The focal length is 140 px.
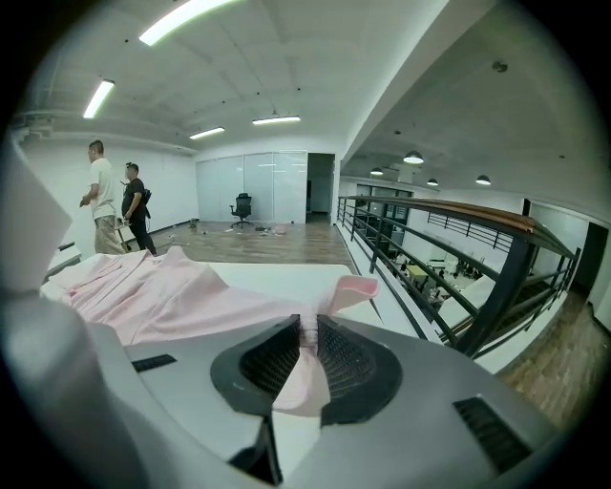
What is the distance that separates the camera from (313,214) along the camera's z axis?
5.066 metres

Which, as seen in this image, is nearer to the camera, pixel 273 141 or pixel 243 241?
pixel 243 241

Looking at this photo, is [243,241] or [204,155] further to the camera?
[204,155]

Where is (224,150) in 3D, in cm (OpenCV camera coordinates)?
(-293.5, -337.7, 407.7)

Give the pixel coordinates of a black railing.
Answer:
(440, 258)

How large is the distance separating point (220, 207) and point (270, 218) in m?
1.991

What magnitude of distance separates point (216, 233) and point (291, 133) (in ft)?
12.605

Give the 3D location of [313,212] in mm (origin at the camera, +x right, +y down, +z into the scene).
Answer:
(190, -1210, 5037)

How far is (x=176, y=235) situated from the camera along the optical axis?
2.542 meters

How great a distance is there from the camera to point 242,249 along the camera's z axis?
2475 mm

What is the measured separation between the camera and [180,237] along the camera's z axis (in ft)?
8.226

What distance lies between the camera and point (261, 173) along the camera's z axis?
442.3 cm

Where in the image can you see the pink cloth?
(303, 368)

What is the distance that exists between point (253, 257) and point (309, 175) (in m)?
3.684

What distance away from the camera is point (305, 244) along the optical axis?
3195 mm

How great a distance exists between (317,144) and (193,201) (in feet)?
15.549

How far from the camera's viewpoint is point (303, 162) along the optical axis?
170.11 inches

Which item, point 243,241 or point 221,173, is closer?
point 243,241

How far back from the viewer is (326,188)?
478.7 cm
